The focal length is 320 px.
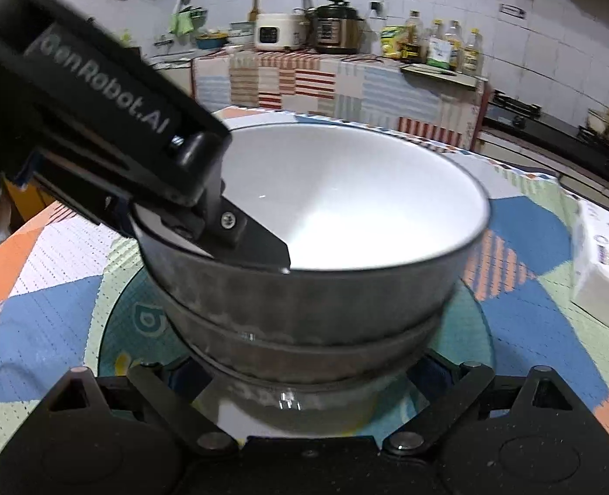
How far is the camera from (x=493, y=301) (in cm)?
21.9

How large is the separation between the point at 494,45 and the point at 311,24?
868 mm

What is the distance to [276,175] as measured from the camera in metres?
0.139

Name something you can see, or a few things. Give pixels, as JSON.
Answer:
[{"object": "plate", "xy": [139, 320]}]

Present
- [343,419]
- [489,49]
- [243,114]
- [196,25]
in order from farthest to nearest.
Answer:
[196,25], [489,49], [243,114], [343,419]

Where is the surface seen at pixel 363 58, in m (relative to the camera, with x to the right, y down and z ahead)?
(0.240, -0.794, 1.178)

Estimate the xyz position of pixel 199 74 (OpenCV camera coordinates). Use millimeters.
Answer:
(-522, -877, 1401)

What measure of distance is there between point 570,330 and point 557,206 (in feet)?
0.723

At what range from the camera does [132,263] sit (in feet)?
0.849

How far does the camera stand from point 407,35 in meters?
1.173

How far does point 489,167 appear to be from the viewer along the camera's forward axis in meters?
0.405

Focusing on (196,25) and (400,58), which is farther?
(196,25)

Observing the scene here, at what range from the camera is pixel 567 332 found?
0.190 metres

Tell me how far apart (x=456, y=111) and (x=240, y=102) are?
0.951m

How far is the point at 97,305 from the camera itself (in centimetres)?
21.9

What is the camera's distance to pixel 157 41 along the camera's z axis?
183.6 cm

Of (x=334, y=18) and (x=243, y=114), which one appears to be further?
(x=334, y=18)

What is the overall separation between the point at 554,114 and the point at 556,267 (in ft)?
4.520
